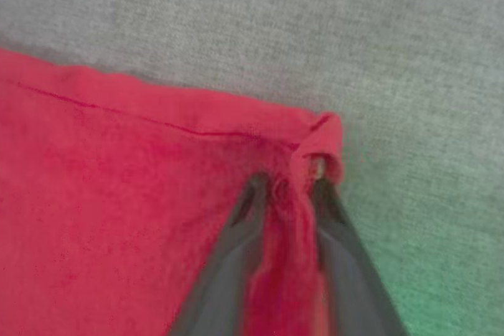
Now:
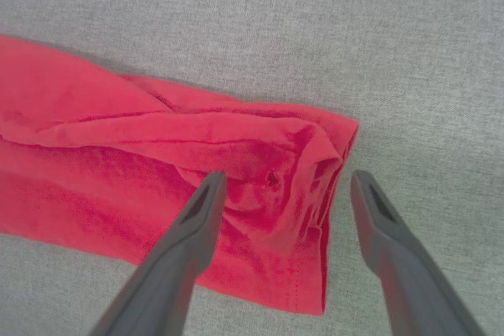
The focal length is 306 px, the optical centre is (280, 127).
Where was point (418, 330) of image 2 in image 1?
on the gripper
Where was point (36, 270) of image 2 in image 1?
out of view
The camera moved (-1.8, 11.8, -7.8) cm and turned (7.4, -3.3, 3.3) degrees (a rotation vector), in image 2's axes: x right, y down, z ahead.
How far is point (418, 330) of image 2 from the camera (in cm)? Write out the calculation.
In image 1: it moves with the camera, so can't triangulate
Depth: about 5.8 cm
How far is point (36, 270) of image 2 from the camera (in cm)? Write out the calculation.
In image 1: out of view, so can't triangulate
Depth: about 19.7 cm
